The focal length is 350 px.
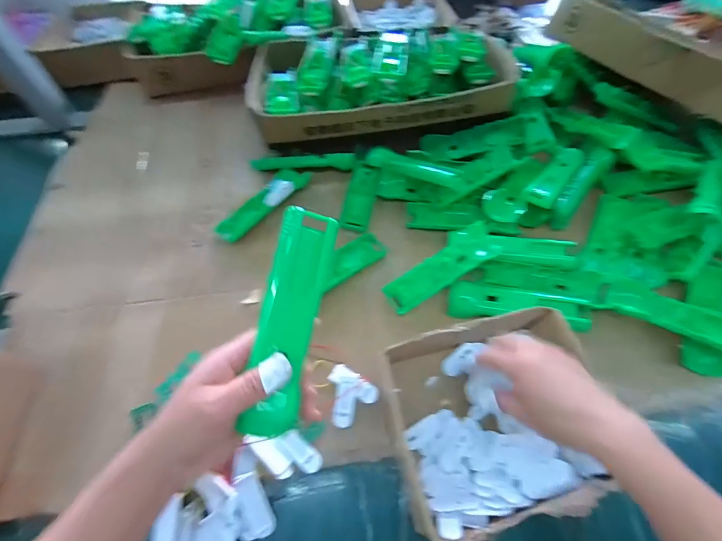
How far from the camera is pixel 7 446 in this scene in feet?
1.15

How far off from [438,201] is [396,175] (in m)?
0.09

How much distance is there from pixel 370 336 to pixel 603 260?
332 mm

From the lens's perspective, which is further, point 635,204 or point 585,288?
point 635,204

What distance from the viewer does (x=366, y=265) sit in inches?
19.15

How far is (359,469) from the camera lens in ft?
1.23

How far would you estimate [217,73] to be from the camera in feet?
2.30

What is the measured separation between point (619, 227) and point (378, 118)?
0.39 meters

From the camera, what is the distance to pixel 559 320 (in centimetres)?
38.6

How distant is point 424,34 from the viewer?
627mm

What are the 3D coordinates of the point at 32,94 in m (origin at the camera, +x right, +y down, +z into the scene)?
(-0.569, -0.305, 0.614)

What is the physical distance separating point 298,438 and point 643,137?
0.65 meters

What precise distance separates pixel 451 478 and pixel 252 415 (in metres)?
0.23

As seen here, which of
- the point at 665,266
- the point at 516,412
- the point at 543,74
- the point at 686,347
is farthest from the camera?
the point at 543,74

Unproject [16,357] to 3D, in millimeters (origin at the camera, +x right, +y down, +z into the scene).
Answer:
(-354, 89, 364)

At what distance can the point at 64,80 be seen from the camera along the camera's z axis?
65.1cm

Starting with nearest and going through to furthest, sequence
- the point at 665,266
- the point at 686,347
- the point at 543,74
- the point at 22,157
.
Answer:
the point at 686,347 < the point at 665,266 < the point at 543,74 < the point at 22,157

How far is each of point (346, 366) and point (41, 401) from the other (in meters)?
0.33

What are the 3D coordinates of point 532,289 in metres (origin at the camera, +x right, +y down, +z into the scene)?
(0.220, 0.025, 0.454)

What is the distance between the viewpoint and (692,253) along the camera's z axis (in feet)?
1.52

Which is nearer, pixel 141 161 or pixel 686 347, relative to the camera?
pixel 686 347

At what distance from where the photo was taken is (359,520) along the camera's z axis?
1.165 feet

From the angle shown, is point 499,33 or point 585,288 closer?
point 585,288
